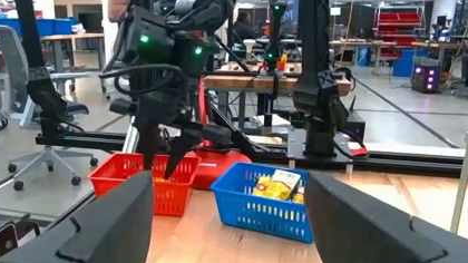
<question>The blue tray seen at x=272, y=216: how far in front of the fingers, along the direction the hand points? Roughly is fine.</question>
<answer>Estimated 30 centimeters.</answer>
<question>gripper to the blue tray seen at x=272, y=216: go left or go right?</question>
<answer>Right, I think.</answer>
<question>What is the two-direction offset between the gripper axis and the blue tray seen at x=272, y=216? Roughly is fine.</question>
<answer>The gripper should go 8 centimeters to the right and 22 centimeters down.</answer>
